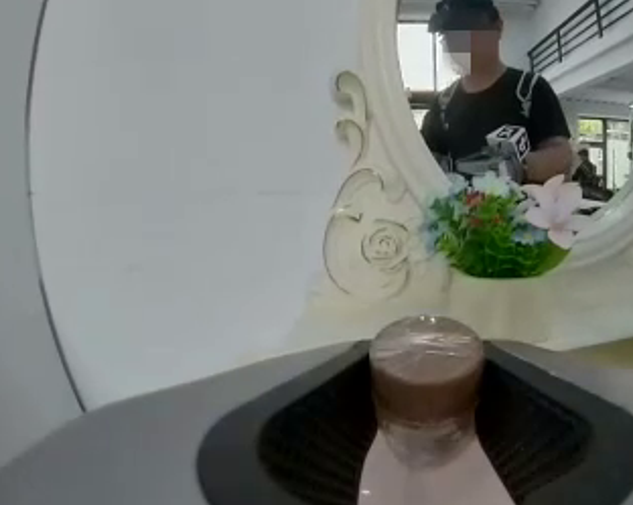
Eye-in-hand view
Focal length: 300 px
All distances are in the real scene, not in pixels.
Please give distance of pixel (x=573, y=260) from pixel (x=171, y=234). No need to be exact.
about 0.62 m
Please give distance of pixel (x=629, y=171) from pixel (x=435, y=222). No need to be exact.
about 0.34 m
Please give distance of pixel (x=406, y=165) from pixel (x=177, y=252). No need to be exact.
about 0.40 m
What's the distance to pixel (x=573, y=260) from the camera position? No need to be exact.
about 0.33 m
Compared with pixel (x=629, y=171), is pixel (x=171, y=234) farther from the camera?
yep
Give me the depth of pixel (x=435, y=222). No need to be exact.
about 0.33 m
